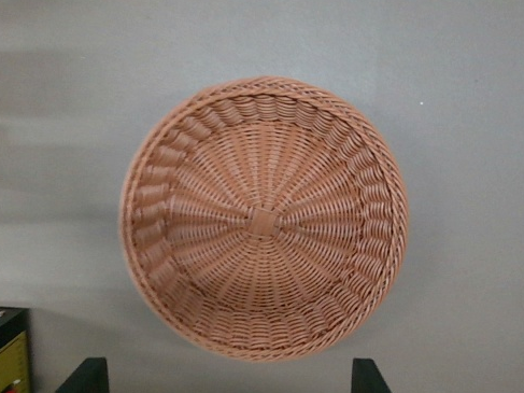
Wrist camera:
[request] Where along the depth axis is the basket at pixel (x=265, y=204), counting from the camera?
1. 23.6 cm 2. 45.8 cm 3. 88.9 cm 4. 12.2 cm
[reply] 2
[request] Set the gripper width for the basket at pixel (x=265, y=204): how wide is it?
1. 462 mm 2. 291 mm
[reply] 2
